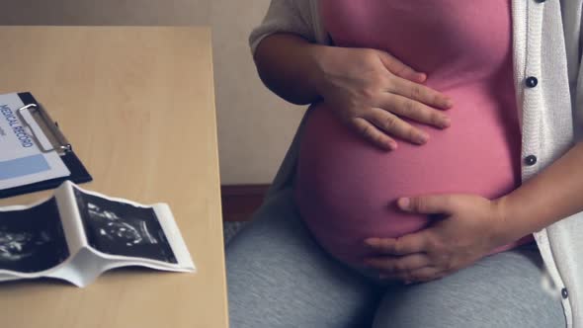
How far does the clipboard clip at column 45, row 128 lie from the point of view of this shot? Give it in meters. Use a full sentence.
=> The z-distance from the camera to the clipboard clip at column 45, row 128 is 1.44 m.
